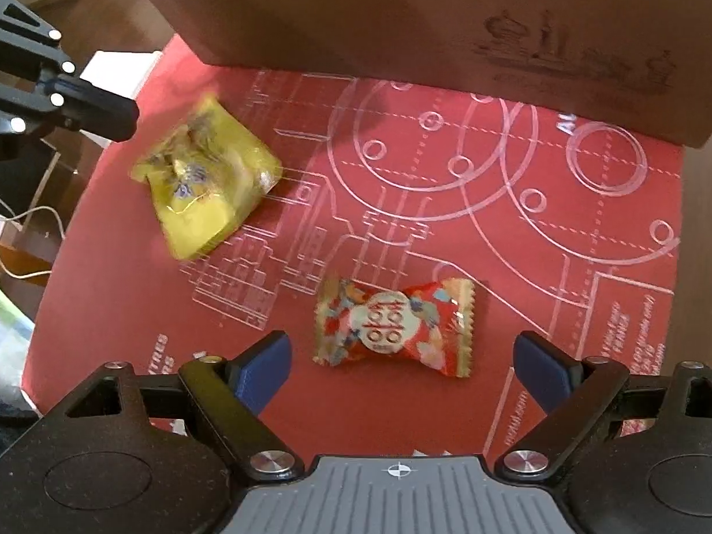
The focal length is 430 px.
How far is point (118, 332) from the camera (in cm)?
22.8
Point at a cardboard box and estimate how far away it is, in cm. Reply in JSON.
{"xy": [603, 19], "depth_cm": 14.3}
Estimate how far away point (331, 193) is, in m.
0.226
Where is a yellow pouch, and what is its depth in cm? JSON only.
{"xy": [212, 171], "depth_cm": 22.3}
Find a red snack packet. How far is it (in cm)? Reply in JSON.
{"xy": [420, 322], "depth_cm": 17.6}
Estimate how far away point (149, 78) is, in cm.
31.2
